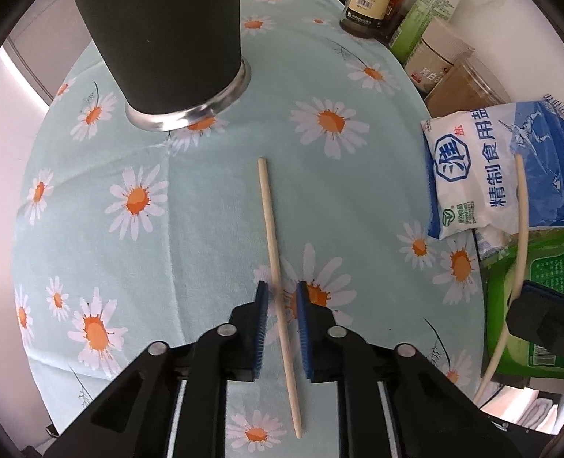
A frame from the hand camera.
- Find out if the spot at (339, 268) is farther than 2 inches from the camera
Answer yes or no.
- yes
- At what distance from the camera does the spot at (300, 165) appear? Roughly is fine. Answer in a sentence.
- Seen from the camera, the spot at (300, 165) lies at a depth of 6 inches.
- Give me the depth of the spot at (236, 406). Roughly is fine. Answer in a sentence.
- By my estimate, the spot at (236, 406) is 4 inches from the camera.
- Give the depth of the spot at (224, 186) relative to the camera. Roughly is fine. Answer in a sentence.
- From the viewpoint of this photo, the spot at (224, 186) is 6 inches away.
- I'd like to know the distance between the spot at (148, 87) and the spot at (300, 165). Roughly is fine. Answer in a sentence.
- distance from the spot at (148, 87) to the spot at (300, 165) is roughly 5 inches
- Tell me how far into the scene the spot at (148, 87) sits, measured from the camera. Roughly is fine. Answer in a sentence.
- From where the picture was taken, the spot at (148, 87) is about 4 inches away.
